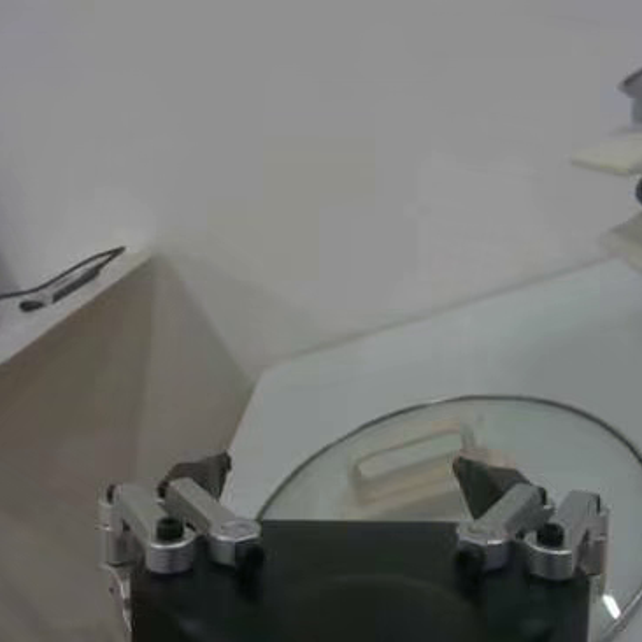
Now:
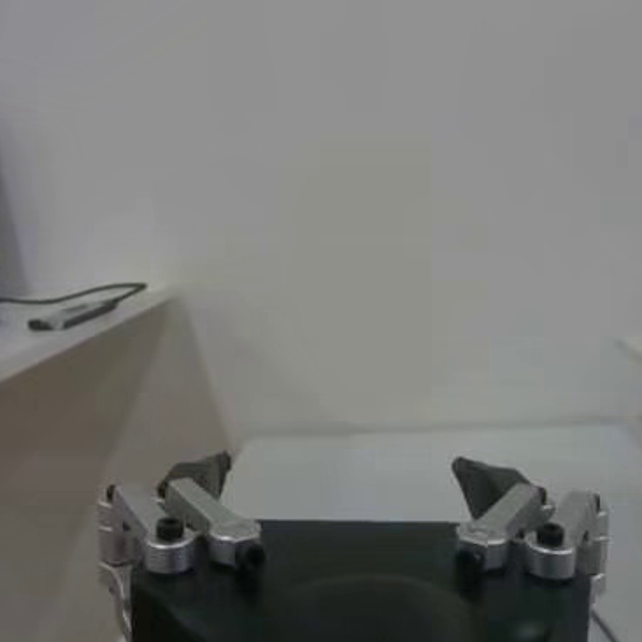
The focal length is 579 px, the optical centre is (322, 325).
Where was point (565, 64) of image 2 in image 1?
out of view
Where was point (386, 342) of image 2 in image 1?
[369, 243]
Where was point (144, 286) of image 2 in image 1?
[123, 249]
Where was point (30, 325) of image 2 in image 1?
[22, 307]
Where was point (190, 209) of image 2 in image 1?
[147, 164]
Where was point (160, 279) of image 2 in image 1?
[138, 240]
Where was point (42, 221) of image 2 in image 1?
[11, 216]
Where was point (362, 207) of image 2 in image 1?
[311, 116]
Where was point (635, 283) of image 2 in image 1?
[596, 118]
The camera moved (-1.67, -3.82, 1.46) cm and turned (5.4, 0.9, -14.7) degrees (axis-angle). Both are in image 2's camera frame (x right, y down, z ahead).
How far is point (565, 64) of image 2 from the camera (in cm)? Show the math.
Same point in image 1: out of view, so can't triangulate
Depth: about 61.5 cm
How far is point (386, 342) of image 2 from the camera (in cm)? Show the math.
Same point in image 1: (369, 243)
Lens distortion: small
Corrected for the turn = (369, 243) rotated by (-5.4, -0.9, 14.7) degrees = (372, 311)
Parallax in y = 311 - 342 = -31 px
Pixels from centre = 311 - 325 = -14 px
Depth = (focal length * move down - pixels from centre * move ahead) / parallax = (579 * (-3.82) - (-14) * 1.46) / (-31) = (-2211.78 - (-20.44)) / (-31) = -2191.34 / (-31) = 70.7 cm
